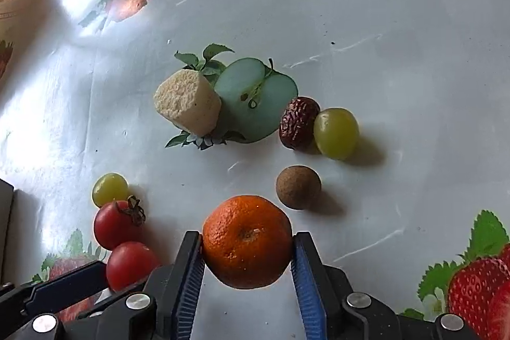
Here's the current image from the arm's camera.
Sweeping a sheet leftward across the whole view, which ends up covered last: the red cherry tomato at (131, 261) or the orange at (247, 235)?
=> the red cherry tomato
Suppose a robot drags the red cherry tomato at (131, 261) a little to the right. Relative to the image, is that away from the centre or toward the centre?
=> toward the centre
